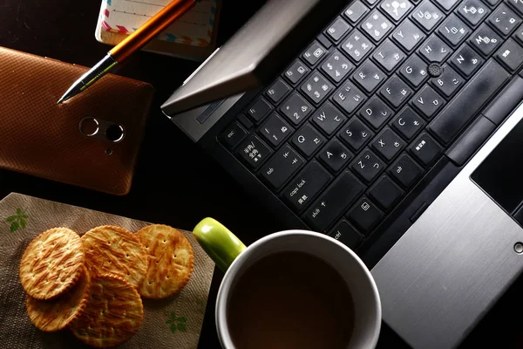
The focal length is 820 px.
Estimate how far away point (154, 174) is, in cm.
54.8
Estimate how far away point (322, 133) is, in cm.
50.8
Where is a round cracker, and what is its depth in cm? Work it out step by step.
Location: (51, 263)
Edges: (30, 295), (73, 231)
Span in pixels = √((73 - 30)² + (295 - 231)²) = 77 px
Actual span ≈ 5.0 cm
Distance from the camera = focal length × actual span / span in pixels = 820 × 5.0 / 77 = 53.2 cm
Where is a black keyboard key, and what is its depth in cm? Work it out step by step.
Location: (469, 101)
Edges: (437, 135), (500, 65)
Span in pixels = √((500 - 437)² + (135 - 65)²) = 94 px
Actual span ≈ 6.0 cm
Distance from the camera = focal length × actual span / span in pixels = 820 × 6.0 / 94 = 52.3 cm
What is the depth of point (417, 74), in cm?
51.4
